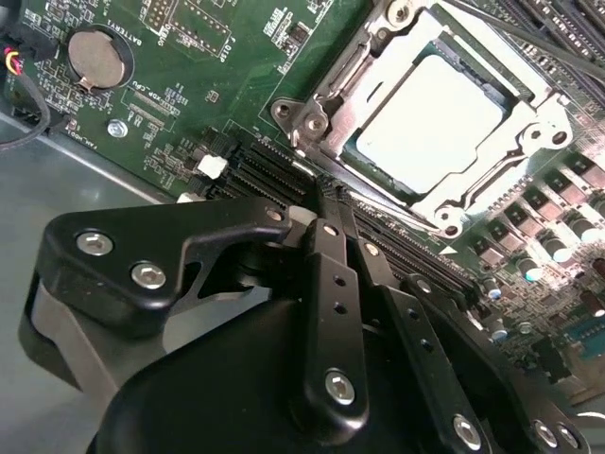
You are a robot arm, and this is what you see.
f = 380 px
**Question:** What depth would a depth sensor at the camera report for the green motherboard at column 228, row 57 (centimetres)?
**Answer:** Approx. 13.7 cm.

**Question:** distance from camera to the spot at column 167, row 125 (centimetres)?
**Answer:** Approx. 15.3 cm.

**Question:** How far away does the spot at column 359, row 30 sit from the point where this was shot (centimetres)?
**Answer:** Approx. 12.5 cm.

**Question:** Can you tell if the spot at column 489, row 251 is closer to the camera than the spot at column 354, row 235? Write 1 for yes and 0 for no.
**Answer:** 0

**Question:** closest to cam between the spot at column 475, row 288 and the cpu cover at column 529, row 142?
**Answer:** The cpu cover at column 529, row 142.

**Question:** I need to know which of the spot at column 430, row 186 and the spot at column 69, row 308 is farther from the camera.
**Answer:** The spot at column 430, row 186.

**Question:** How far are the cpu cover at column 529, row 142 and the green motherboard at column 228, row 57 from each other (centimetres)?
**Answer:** Approx. 11.8 cm.

